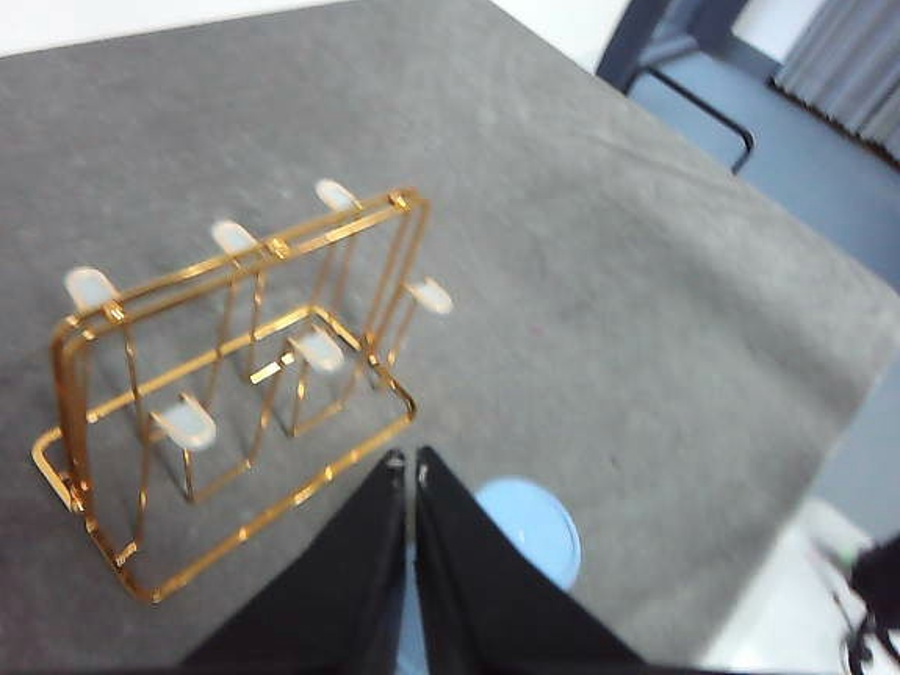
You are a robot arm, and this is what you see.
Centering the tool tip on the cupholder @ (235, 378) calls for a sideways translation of 0.131 m to the left.
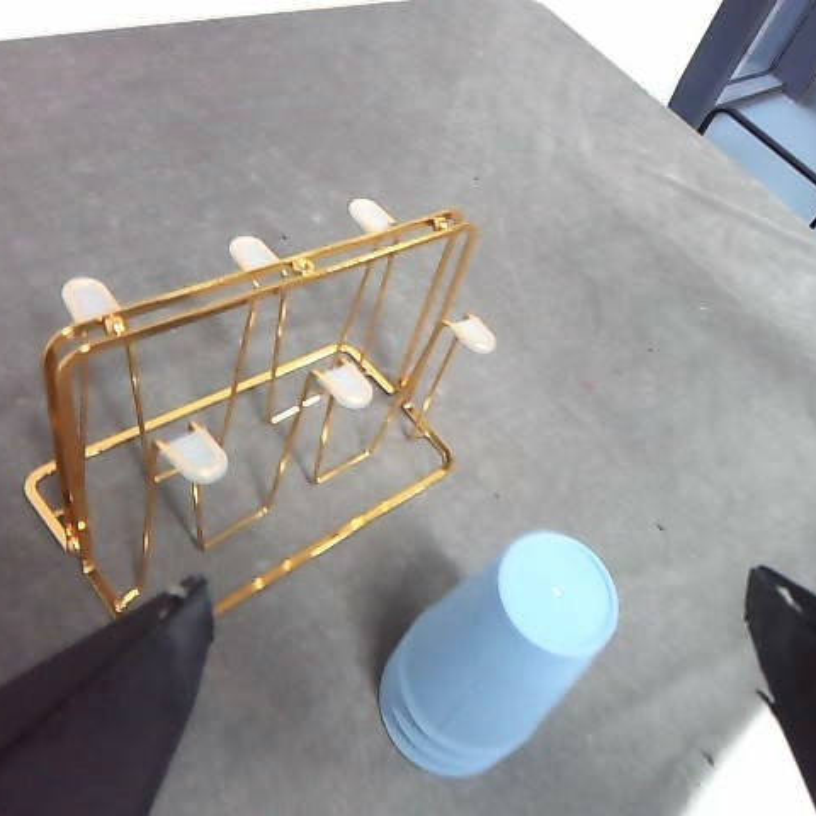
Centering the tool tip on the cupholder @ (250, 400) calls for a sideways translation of 0.158 m to the left.
